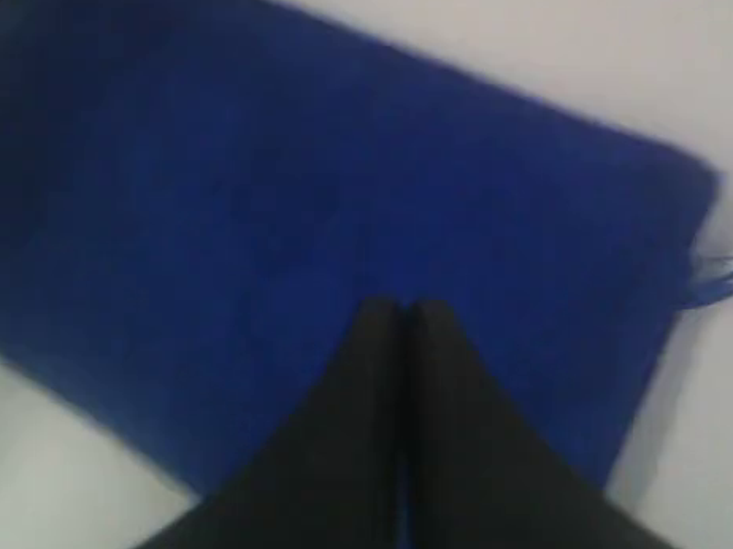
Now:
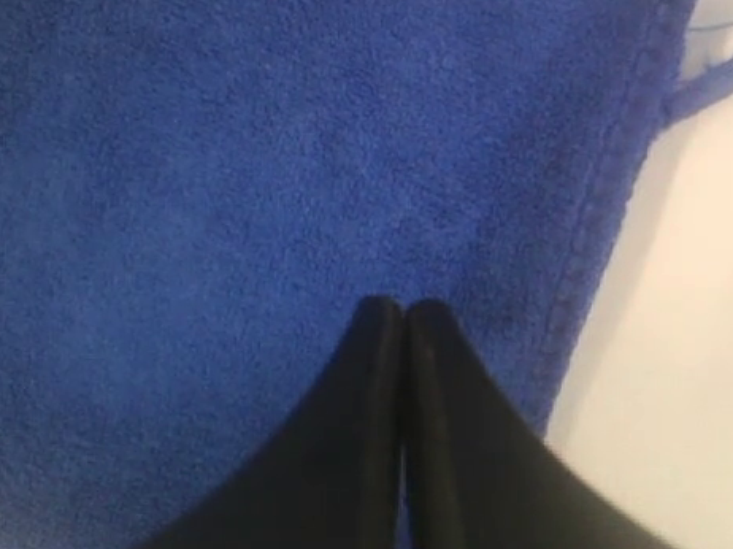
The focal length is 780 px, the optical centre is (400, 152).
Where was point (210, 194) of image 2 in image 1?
hidden
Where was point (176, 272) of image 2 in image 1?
hidden
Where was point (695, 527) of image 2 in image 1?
out of view
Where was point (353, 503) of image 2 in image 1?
on the gripper
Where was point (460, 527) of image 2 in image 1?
on the gripper
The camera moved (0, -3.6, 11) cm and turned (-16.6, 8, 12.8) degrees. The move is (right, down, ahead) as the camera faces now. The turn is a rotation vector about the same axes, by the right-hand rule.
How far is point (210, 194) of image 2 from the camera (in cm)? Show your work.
In image 1: hidden, so can't triangulate
Depth ≈ 14.9 cm
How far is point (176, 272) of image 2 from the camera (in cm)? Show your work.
In image 1: hidden, so can't triangulate
Depth ≈ 14.9 cm
